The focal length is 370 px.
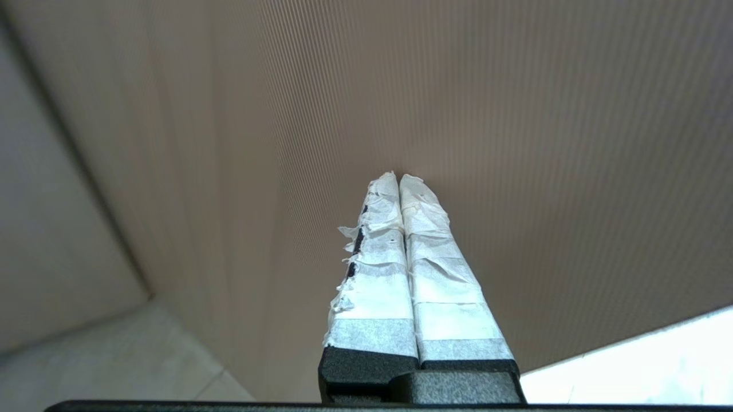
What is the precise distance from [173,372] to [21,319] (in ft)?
0.89

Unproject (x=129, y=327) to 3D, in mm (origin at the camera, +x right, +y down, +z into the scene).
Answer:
(-488, 237, 763)

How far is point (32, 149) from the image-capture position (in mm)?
361

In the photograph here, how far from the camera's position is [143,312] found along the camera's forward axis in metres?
0.79

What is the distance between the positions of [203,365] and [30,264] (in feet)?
1.26

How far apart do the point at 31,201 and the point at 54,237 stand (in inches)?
3.22

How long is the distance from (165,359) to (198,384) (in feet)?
0.28

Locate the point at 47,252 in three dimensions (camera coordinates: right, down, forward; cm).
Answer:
(-42.4, 5.4, 49.3)

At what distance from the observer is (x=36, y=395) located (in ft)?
2.17

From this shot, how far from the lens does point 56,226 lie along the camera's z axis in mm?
461

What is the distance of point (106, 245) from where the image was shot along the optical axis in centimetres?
54.0

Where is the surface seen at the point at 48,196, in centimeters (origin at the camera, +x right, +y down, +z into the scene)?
(-35.9, -1.8, 41.7)

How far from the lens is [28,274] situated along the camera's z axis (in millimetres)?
512

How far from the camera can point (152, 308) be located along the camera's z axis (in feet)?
2.61

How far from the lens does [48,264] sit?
0.51m

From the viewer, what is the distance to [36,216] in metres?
0.43
